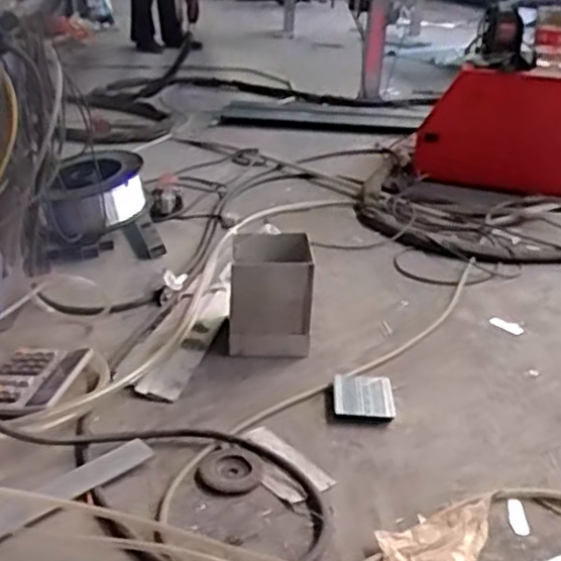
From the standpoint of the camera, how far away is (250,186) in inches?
91.07

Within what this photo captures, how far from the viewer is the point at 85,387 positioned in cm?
125.1

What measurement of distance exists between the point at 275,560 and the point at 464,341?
2.392 feet

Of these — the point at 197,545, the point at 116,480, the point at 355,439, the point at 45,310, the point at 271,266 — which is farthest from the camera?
the point at 45,310

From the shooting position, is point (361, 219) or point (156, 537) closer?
point (156, 537)

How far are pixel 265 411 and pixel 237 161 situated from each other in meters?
1.449

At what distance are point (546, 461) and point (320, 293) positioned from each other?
0.608 meters

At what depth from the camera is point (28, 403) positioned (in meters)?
1.155

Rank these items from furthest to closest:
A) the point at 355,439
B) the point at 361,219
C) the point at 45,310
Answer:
1. the point at 361,219
2. the point at 45,310
3. the point at 355,439

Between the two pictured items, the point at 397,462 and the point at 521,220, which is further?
the point at 521,220

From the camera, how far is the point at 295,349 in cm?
138.1

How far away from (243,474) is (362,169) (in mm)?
1718

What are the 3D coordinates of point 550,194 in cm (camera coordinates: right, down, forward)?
(84.4, -26.9, 229.0)

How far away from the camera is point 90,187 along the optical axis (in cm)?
173.3

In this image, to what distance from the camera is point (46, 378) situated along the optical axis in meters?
1.236

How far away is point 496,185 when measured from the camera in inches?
93.09

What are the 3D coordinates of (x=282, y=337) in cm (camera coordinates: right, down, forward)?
(0.3, 10.9, 137.9)

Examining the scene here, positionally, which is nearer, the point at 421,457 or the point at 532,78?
the point at 421,457

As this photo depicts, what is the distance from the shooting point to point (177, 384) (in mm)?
1283

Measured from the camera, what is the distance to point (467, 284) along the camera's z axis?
170.5 cm

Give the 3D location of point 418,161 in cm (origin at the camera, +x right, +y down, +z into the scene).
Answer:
(45.0, -38.7, 238.7)

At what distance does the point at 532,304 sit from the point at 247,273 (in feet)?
2.293

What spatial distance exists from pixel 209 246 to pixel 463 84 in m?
0.999
